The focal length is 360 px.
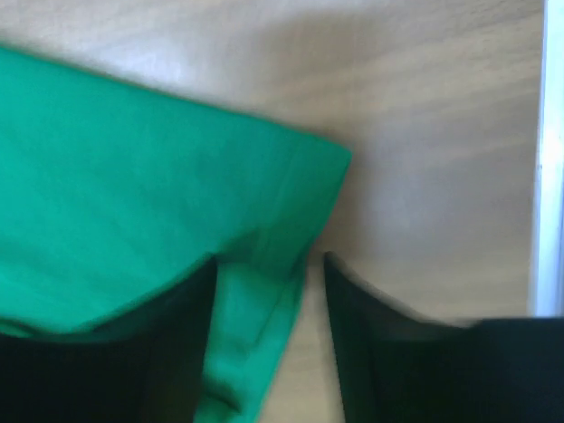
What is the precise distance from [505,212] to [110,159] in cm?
15.8

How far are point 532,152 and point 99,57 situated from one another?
0.165 m

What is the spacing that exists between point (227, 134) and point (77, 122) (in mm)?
59

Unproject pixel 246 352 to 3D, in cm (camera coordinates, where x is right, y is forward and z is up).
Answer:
(-1.7, 17.2, -6.8)

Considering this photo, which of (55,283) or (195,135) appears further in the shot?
(55,283)

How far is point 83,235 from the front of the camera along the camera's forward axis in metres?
0.153

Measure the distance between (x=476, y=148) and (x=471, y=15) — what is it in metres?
0.045

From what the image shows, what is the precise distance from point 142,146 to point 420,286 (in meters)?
0.131

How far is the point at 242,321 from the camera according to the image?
16.5 cm

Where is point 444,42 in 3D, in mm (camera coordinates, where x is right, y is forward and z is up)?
(55, 120, 57)

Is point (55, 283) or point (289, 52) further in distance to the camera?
point (55, 283)

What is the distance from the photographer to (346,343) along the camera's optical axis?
90 mm

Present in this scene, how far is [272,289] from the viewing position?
0.520 ft

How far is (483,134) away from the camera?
0.429 feet

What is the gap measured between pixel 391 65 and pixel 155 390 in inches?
4.76

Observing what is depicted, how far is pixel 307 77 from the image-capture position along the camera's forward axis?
12.9cm

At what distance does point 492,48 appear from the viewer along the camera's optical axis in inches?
4.72

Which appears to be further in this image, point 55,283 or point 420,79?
point 55,283

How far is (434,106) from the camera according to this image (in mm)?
129

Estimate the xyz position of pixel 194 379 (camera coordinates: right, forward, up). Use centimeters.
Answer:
(-2.6, 10.7, -5.1)

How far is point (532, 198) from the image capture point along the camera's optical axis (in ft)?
0.454
